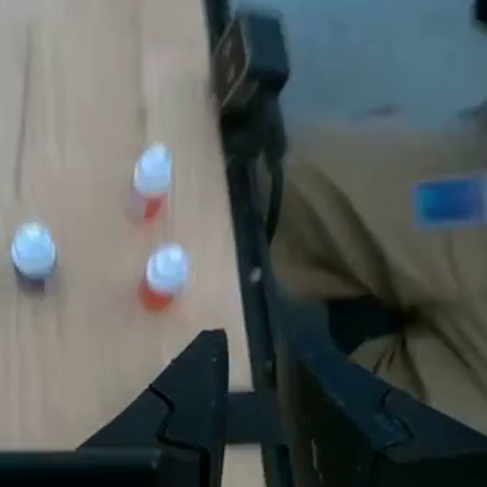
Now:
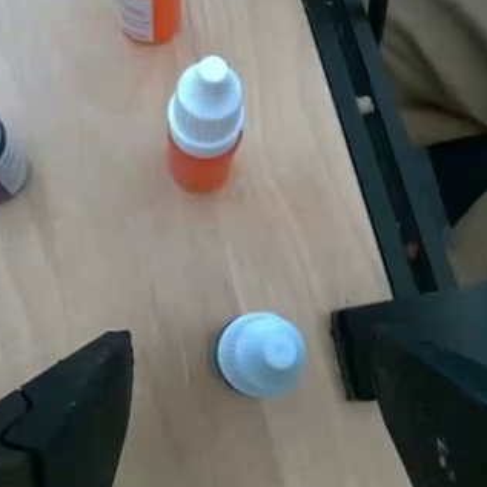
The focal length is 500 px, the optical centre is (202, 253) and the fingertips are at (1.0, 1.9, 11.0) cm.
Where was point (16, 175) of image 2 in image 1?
[51, 283]
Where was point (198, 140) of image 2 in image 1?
[160, 287]
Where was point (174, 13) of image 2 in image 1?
[157, 210]
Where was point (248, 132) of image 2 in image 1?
[187, 284]
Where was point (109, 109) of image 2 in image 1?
[110, 253]
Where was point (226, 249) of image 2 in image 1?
[162, 348]
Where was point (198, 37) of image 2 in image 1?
[168, 223]
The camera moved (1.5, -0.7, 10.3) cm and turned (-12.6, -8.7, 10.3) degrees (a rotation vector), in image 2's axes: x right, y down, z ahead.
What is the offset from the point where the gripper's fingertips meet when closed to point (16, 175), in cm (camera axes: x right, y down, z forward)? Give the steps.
In image 1: (51, 283)
Lens distortion: small
Corrected for the turn = (51, 283) rotated by (12.6, 8.7, -10.3) degrees = (128, 193)
Parallax in x = 128 - 16 = 112 px
Pixels from centre = 128 - 202 = -74 px
Depth = (focal length · move right - pixels from centre · move ahead) / parallax = (500 · 1.5 - (-74) · 10.3) / 112 = (750 - (-762.2)) / 112 = 1512.2 / 112 = 13.5 cm
Right of the camera = (x - centre x) · depth / focal length = (16 - 202) · 13.5 / 500 = -5.0 cm
Down from the camera = (y - centre y) · depth / focal length = (175 - 253) · 13.5 / 500 = -2.1 cm
Offset = (right, down, depth) - fingertips = (-5.0, -2.1, 13.5) - (1.0, 1.9, 11.0) = (-6.0, -4.0, 2.5) cm
Would closing now pinch that exact spot? no
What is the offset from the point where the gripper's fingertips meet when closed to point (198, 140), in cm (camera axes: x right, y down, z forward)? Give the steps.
In image 1: (160, 287)
Lens distortion: small
Corrected for the turn = (160, 287) rotated by (12.6, 8.7, -10.3) degrees = (233, 177)
Parallax in y = 177 - 140 = 37 px
Pixels from centre = 177 - 253 = -76 px
Depth = (focal length · move down - pixels from centre · move ahead) / parallax = (500 · (-0.7) - (-76) · 10.3) / 37 = (-350 - (-782.8)) / 37 = 432.8 / 37 = 11.7 cm
Right of the camera = (x - centre x) · depth / focal length = (198 - 202) · 11.7 / 500 = -0.1 cm
Down from the camera = (y - centre y) · depth / focal length = (140 - 253) · 11.7 / 500 = -2.6 cm
Offset = (right, down, depth) - fingertips = (-0.1, -2.6, 11.7) - (1.0, 1.9, 11.0) = (-1.1, -4.5, 0.7) cm
Would closing now pinch that exact spot? no
